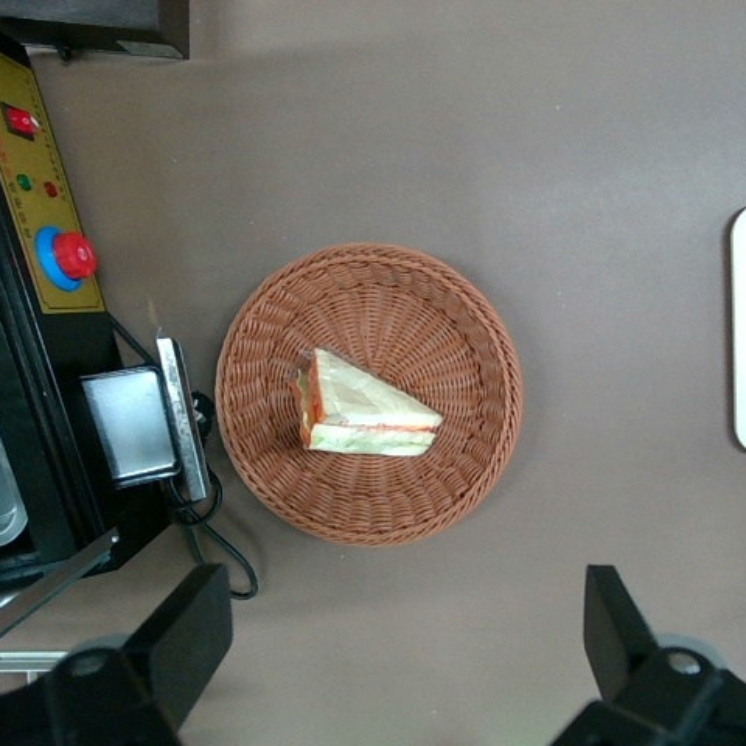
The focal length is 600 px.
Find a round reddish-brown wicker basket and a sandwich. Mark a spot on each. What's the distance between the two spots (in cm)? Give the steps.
Round reddish-brown wicker basket: pixel (470, 311), depth ~ 57.1 cm
Sandwich: pixel (366, 414), depth ~ 52.2 cm
Offset across the image ~ 13.1 cm
Depth offset = 57.1 - 52.2 = 4.9 cm
Distance = sqrt(offset across the image**2 + depth offset**2) = sqrt(13.1**2 + 4.9**2) = 14.0 cm
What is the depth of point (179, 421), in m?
0.547
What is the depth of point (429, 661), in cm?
67.6
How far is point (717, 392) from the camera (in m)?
0.641
